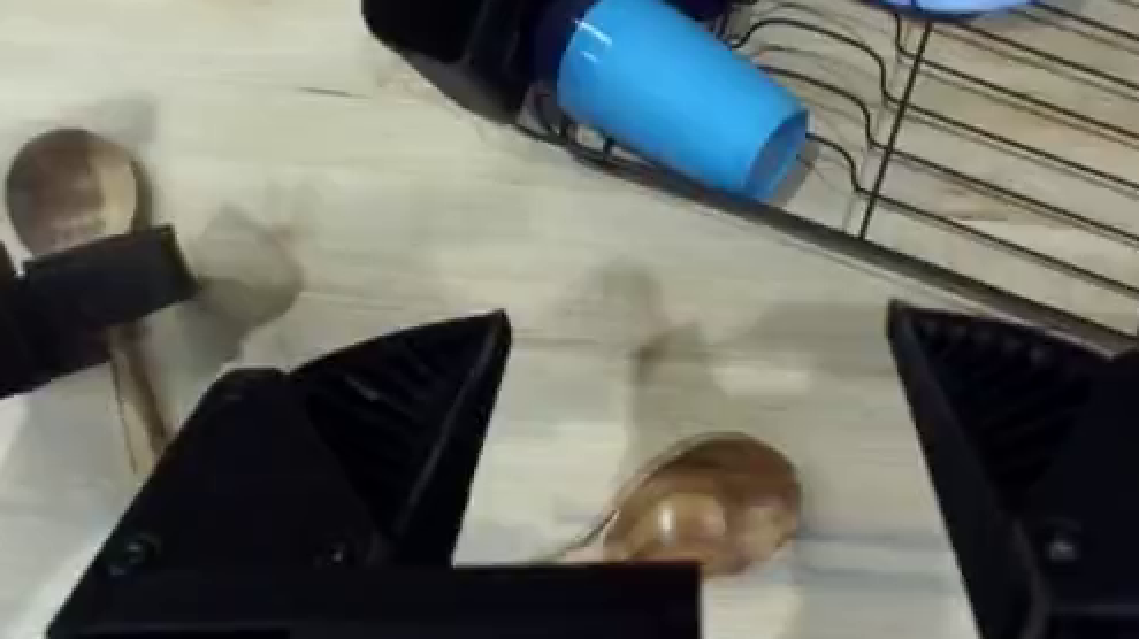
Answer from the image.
To fit around the blue cup at pixel x=647, y=79, the fingers should spread 6.3 cm.
The spoon at pixel x=74, y=182 lies at roughly 46.5 cm from the camera.
Of the rack and the blue cup at pixel x=647, y=79, the camera is closer to the blue cup.
Taking depth into account, the spoon at pixel x=74, y=182 and the rack at pixel x=1073, y=155 are 55.5 cm apart.
Measured along its longest side, the blue cup at pixel x=647, y=79 is about 13.5 cm.
